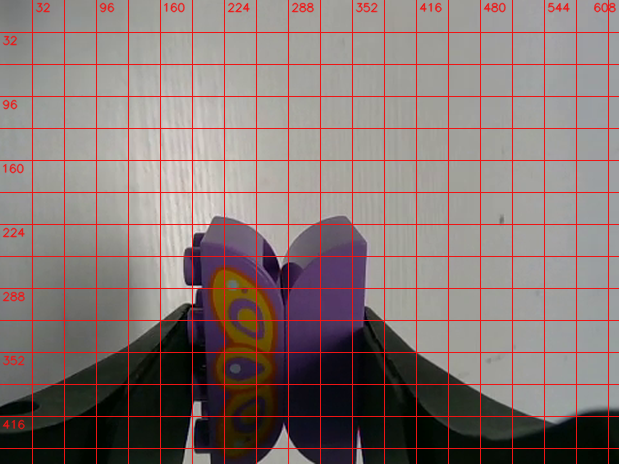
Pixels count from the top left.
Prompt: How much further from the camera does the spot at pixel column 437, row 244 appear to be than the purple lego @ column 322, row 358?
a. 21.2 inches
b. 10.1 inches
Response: b.

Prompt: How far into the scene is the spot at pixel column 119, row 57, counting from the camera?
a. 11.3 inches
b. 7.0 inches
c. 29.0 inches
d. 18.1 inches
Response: a.

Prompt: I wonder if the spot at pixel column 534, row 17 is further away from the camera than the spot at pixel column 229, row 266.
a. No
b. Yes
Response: b.

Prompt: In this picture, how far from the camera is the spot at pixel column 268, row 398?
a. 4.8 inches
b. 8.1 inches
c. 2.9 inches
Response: a.

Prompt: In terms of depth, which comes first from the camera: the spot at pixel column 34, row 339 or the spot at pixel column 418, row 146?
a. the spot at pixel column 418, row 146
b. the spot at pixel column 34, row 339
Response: b.

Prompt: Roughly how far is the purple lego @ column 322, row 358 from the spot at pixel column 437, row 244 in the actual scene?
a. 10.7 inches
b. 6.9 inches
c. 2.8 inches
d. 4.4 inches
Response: a.

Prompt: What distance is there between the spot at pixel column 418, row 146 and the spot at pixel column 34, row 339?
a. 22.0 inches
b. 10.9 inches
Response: b.

